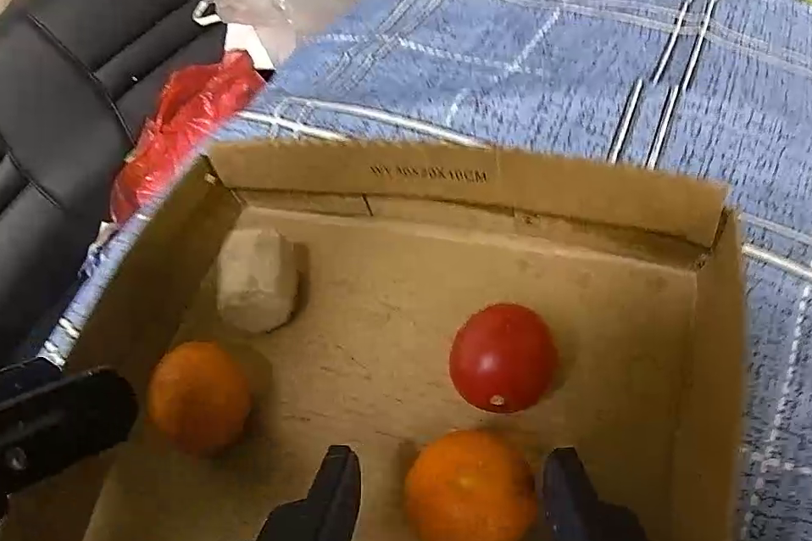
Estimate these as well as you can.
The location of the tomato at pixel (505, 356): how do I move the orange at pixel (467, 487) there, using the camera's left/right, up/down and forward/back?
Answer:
0.4 inches right; 1.2 inches up; 0.6 inches forward
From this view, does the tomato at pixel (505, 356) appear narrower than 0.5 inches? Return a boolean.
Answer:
false
